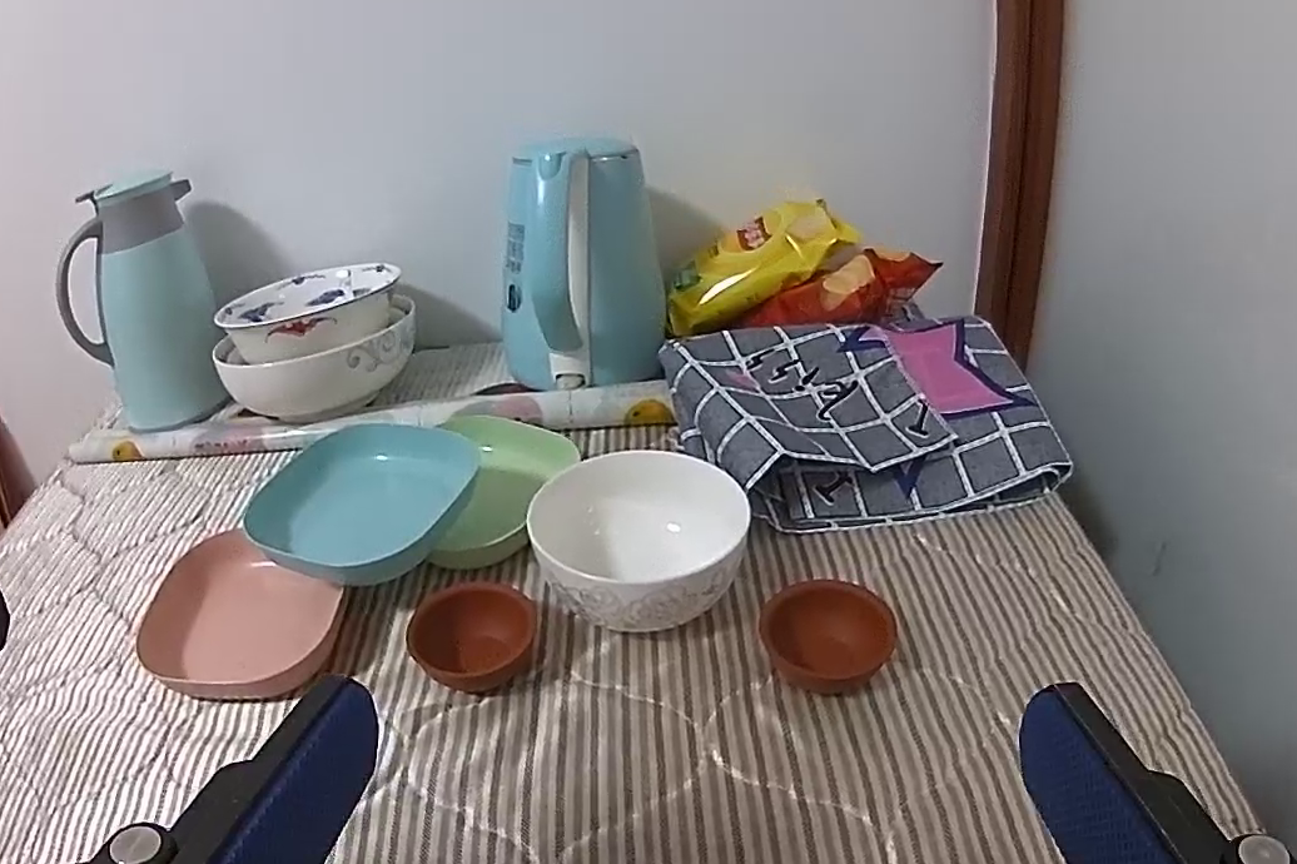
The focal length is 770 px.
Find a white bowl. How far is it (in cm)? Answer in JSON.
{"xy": [637, 536], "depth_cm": 46.1}
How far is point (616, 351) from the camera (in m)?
0.617
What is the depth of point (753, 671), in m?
0.398
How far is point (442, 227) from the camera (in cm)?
69.3
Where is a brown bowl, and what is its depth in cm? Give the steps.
Location: (825, 631)
Endpoints: (772, 661), (887, 604)
Size in the image = √((887 − 772)² + (661 − 604)²) = 128 px
Physical size ≈ 6.8 cm
Depth = focal length × physical size / size in the image = 770 × 6.8 / 128 = 40.9 cm
